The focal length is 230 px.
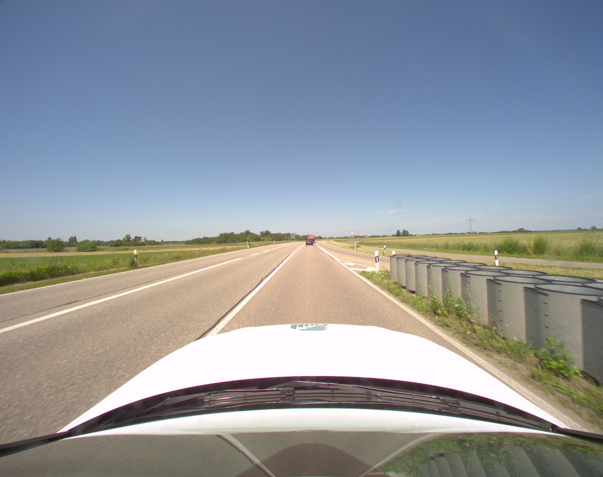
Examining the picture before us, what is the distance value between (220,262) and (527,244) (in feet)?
72.2

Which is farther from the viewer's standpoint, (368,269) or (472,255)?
(472,255)

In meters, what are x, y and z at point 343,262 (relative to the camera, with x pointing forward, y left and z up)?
(14.60, -2.73, -1.51)

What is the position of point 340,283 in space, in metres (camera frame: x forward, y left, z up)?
(7.80, -1.34, -1.52)

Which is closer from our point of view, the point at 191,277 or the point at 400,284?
the point at 400,284

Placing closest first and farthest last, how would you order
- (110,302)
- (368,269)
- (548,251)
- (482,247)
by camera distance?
(110,302), (368,269), (548,251), (482,247)

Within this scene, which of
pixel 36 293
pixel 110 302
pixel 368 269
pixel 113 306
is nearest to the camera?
pixel 113 306

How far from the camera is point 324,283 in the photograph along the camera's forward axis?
7691 mm

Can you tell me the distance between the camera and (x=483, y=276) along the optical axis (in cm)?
362

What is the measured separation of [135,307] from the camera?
5340 mm

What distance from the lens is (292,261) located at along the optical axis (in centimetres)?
1496

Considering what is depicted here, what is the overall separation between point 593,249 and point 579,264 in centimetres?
339

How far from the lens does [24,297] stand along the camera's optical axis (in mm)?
6951

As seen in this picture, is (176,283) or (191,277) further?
(191,277)

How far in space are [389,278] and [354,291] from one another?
5.72 feet

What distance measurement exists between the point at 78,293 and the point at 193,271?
14.6 ft

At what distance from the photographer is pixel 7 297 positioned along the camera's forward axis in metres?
6.88

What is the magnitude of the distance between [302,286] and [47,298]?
286 inches

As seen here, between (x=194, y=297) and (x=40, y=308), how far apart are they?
3.46m

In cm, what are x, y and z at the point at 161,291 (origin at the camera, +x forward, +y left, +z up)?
(702, 426, -159)

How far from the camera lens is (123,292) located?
699 centimetres

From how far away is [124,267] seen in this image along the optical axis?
48.8 ft

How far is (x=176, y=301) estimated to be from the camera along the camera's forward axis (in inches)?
228
